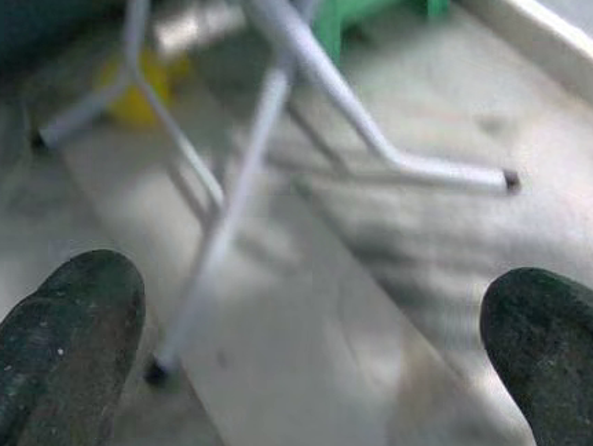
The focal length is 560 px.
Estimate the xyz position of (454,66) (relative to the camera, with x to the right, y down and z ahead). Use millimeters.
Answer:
(273, -268, 988)

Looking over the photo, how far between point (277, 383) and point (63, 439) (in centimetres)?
70.2

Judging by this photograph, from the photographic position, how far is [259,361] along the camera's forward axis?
75.8 cm

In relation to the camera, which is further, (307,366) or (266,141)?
(307,366)

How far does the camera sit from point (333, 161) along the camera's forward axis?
2.958ft

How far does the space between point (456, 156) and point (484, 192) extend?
0.243 feet

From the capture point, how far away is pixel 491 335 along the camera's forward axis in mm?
99

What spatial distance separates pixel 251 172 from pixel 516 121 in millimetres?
508

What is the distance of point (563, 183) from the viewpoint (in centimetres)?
86.1

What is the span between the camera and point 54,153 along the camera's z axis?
0.914 m

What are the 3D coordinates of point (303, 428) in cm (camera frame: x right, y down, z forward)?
(0.9, 26.3, 71.1)

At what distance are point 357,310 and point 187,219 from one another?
286mm

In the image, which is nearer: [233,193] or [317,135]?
[233,193]

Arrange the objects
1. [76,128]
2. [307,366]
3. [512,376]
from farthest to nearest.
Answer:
1. [76,128]
2. [307,366]
3. [512,376]

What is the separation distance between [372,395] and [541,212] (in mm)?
372

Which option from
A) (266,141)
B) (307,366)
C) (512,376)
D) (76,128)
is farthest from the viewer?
(76,128)

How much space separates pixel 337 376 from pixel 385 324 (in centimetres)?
10.0

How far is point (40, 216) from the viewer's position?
857 millimetres

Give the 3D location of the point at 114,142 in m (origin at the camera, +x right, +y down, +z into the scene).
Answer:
(-0.299, -0.132, 0.921)

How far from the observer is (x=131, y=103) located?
90.8cm

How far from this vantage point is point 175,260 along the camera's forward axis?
2.684ft

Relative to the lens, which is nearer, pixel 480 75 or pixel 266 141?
pixel 266 141

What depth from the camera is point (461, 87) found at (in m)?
0.964
